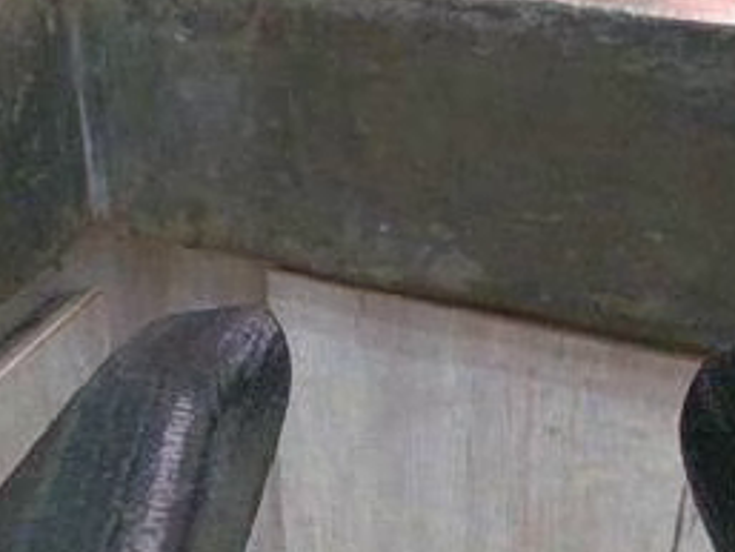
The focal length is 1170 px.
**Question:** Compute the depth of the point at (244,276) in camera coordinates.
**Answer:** 12 inches

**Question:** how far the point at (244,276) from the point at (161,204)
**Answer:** 1 inch

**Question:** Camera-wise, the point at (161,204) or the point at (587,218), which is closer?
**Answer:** The point at (587,218)

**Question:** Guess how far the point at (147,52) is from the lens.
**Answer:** 11 inches

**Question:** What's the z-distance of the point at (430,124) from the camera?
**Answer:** 10 inches

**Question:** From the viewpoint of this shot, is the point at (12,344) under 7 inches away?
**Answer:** Nope

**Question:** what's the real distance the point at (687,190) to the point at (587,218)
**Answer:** 1 inch

